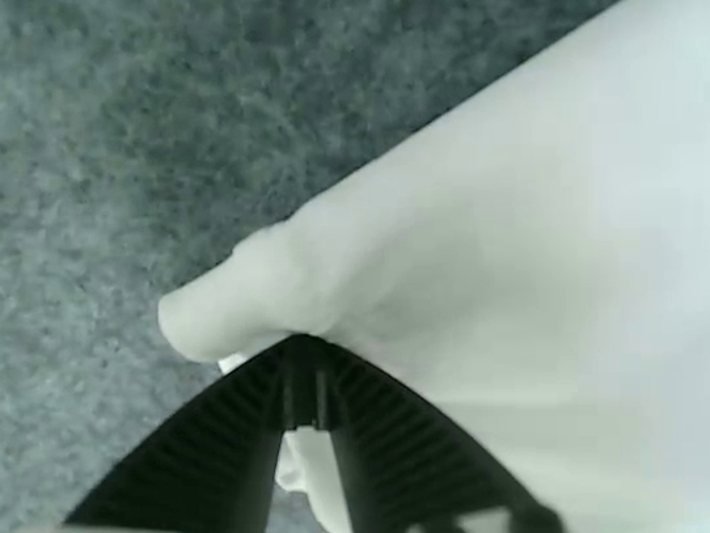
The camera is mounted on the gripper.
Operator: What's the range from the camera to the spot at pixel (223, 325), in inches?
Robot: The depth is 4.3 inches.
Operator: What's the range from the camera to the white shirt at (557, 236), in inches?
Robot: The depth is 4.2 inches.
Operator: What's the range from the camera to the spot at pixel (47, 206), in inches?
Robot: The depth is 3.9 inches.
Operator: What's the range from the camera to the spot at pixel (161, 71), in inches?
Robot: The depth is 3.6 inches.
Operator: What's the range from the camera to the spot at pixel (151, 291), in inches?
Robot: The depth is 4.3 inches.
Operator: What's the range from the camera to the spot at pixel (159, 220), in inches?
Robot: The depth is 4.0 inches.
